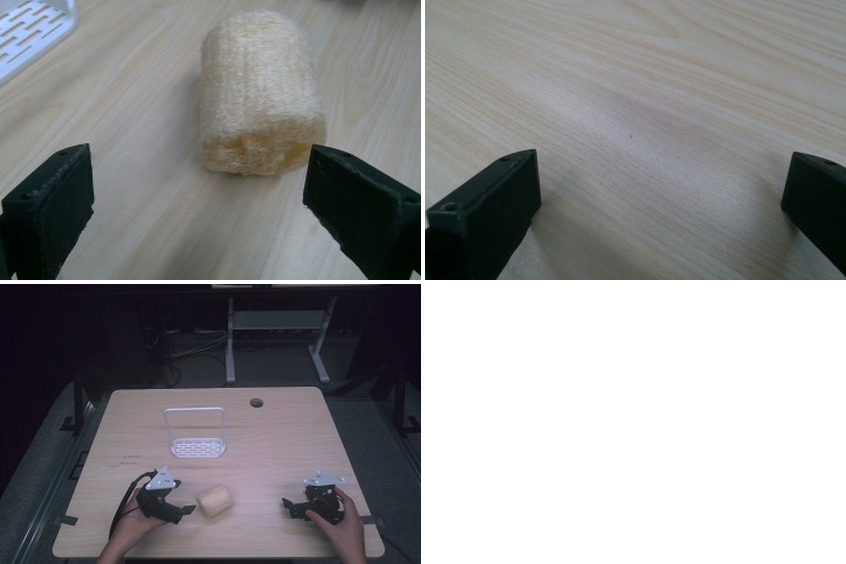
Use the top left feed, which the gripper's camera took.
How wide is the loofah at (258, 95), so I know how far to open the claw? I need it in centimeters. Around 5.4 cm.
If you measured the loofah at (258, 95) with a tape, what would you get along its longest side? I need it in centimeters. Around 8.7 cm.
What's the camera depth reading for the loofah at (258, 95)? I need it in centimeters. Around 11.7 cm.
